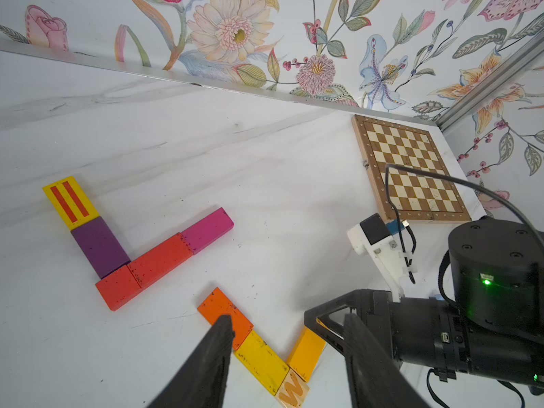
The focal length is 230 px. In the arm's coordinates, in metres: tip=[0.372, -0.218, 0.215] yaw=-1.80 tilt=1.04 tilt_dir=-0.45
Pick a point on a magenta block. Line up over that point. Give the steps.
Magenta block: pixel (200, 235)
Spot straight below the gripper: (224, 337)
Gap right in the image ≈ -0.046 m
Gap up in the image ≈ 0.101 m
Image right, in the arm's axes = (cos(yaw), sin(yaw)) = (cos(-1.80), sin(-1.80)) = (-0.227, -0.974)
Image up, in the arm's axes = (-sin(yaw), cos(yaw)) = (0.974, -0.227)
Move = gap right × image right + gap up × image up = -0.046 × (-0.227, -0.974) + 0.101 × (0.974, -0.227) = (0.109, 0.022) m
Goal = tip + move = (0.372, -0.218) + (0.109, 0.022) = (0.481, -0.196) m
Length of the move = √(0.109² + 0.022²) = 0.111 m
Lined up before moving (within 0.02 m)? 0.111 ≥ 0.02, so no
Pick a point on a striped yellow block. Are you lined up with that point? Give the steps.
Striped yellow block: pixel (68, 199)
Spot straight below the gripper: (224, 337)
Gap right in the image ≈ -0.187 m
Gap up in the image ≈ 0.122 m
Image right, in the arm's axes = (cos(yaw), sin(yaw)) = (cos(-1.80), sin(-1.80)) = (-0.227, -0.974)
Image up, in the arm's axes = (-sin(yaw), cos(yaw)) = (0.974, -0.227)
Move = gap right × image right + gap up × image up = -0.187 × (-0.227, -0.974) + 0.122 × (0.974, -0.227) = (0.161, 0.154) m
Goal = tip + move = (0.372, -0.218) + (0.161, 0.154) = (0.533, -0.064) m
Length of the move = √(0.161² + 0.154²) = 0.223 m
Lined up (within 0.02 m)? 0.223 ≥ 0.02, so no
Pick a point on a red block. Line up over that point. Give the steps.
Red block: pixel (168, 255)
Spot straight below the gripper: (224, 337)
Gap right in the image ≈ -0.076 m
Gap up in the image ≈ 0.075 m
Image right, in the arm's axes = (cos(yaw), sin(yaw)) = (cos(-1.80), sin(-1.80)) = (-0.227, -0.974)
Image up, in the arm's axes = (-sin(yaw), cos(yaw)) = (0.974, -0.227)
Move = gap right × image right + gap up × image up = -0.076 × (-0.227, -0.974) + 0.075 × (0.974, -0.227) = (0.090, 0.057) m
Goal = tip + move = (0.372, -0.218) + (0.090, 0.057) = (0.462, -0.161) m
Length of the move = √(0.090² + 0.057²) = 0.107 m
Lined up before moving (within 0.02 m)? 0.107 ≥ 0.02, so no
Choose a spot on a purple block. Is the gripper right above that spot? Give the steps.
Purple block: pixel (93, 235)
Spot straight below the gripper: (224, 337)
Gap right in the image ≈ -0.152 m
Gap up in the image ≈ 0.087 m
Image right, in the arm's axes = (cos(yaw), sin(yaw)) = (cos(-1.80), sin(-1.80)) = (-0.227, -0.974)
Image up, in the arm's axes = (-sin(yaw), cos(yaw)) = (0.974, -0.227)
Move = gap right × image right + gap up × image up = -0.152 × (-0.227, -0.974) + 0.087 × (0.974, -0.227) = (0.119, 0.128) m
Goal = tip + move = (0.372, -0.218) + (0.119, 0.128) = (0.491, -0.090) m
Length of the move = √(0.119² + 0.128²) = 0.175 m
Lined up (within 0.02 m)? 0.175 ≥ 0.02, so no
